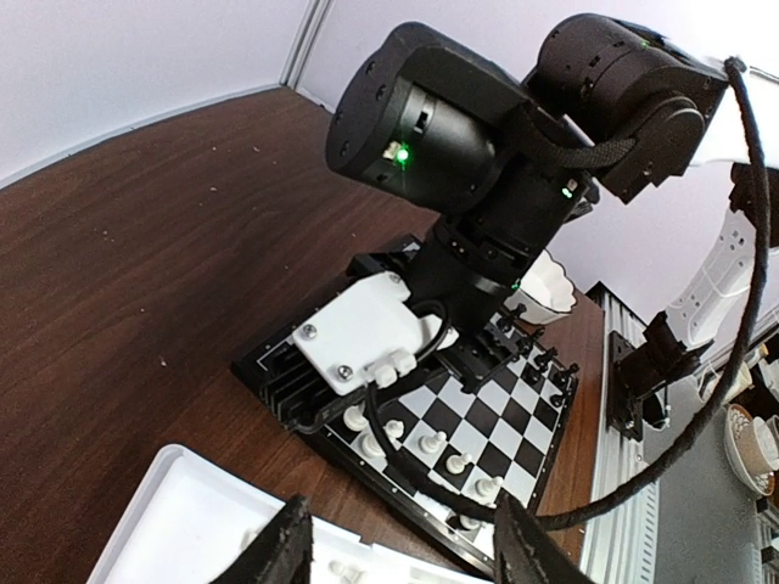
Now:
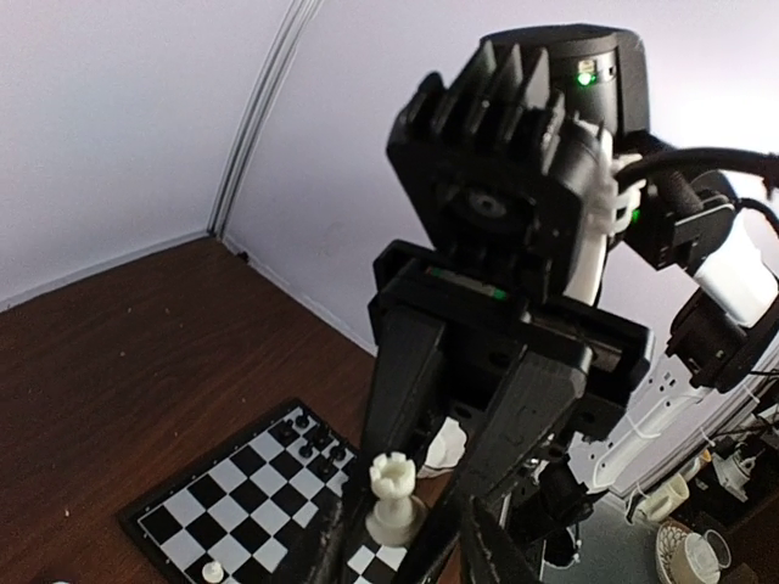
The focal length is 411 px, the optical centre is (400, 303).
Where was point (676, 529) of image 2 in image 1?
[739, 414]
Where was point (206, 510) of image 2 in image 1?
hidden
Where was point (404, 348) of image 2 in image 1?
moved
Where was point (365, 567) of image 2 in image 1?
[503, 408]
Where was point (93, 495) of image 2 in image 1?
[195, 339]
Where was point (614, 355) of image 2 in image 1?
moved
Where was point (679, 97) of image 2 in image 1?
out of view
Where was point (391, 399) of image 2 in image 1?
moved
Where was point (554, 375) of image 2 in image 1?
moved
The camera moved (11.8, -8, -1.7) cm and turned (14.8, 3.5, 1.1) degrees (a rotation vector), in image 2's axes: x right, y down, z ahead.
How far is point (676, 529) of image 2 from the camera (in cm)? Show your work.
In image 1: (739, 414)
Lens distortion: too large to triangulate
Depth ~ 60.2 cm
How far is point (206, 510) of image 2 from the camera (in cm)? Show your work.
In image 1: hidden, so can't triangulate
Depth ~ 33.9 cm
